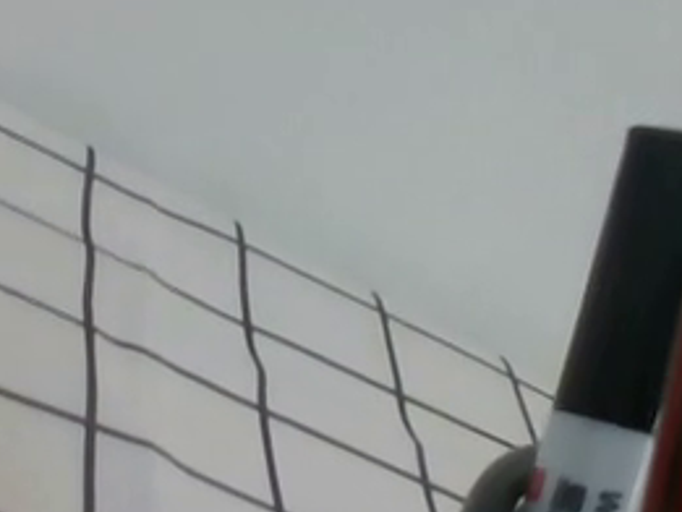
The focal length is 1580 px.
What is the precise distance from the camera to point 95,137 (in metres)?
0.455

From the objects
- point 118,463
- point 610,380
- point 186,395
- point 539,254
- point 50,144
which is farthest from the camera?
point 539,254

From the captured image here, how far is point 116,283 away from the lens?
39.6 cm

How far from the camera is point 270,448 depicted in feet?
1.217

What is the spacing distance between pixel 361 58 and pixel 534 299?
0.318 feet

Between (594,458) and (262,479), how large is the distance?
199mm

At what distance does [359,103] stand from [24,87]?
0.096m

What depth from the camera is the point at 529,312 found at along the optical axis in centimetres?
49.6

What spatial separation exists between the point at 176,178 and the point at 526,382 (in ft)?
0.414

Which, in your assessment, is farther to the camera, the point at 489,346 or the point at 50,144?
the point at 489,346

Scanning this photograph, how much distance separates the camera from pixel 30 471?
306 mm

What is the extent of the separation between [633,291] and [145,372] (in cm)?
21.6

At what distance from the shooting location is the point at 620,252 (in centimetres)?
16.7

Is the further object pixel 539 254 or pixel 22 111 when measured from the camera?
pixel 539 254

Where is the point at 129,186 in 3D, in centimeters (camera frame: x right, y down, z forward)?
(-6.0, -2.0, 44.9)

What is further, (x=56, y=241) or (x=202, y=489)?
(x=56, y=241)

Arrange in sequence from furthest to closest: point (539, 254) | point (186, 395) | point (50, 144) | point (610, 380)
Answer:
point (539, 254)
point (50, 144)
point (186, 395)
point (610, 380)

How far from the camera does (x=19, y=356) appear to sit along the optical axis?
340 mm

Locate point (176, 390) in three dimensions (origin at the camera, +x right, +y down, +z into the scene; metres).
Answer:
(-0.038, 0.032, 0.367)

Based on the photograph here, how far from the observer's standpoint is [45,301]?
36.8 centimetres

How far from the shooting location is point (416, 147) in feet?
1.535

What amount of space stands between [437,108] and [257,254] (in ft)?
0.220

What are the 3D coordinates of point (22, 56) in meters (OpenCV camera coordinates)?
(-0.089, -0.056, 0.442)
